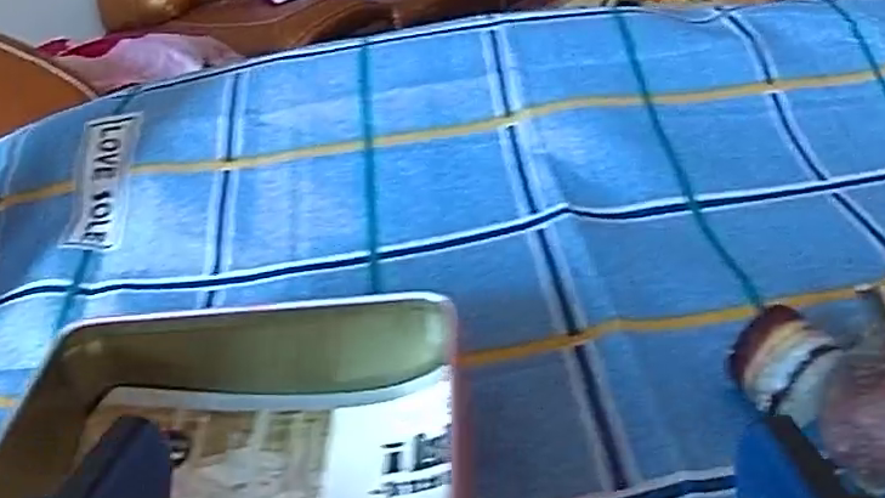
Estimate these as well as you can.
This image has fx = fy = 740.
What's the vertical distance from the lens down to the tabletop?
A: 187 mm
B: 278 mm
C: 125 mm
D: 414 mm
A
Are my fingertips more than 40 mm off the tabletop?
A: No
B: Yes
B
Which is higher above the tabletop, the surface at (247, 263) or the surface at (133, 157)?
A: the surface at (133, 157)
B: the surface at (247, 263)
A
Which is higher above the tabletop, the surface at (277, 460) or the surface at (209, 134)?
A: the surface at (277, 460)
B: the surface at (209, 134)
B
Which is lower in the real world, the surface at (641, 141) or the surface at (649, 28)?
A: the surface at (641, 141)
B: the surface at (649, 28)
A
